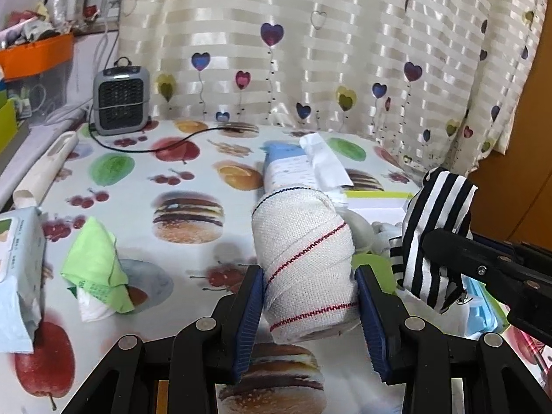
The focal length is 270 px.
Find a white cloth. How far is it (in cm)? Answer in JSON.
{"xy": [304, 247], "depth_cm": 11.3}
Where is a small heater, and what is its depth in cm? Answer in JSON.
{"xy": [122, 89], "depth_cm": 38.2}
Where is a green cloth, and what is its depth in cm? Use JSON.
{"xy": [93, 267], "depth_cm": 18.9}
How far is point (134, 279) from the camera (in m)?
0.226
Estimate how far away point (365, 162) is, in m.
0.571
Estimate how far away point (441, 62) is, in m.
0.733
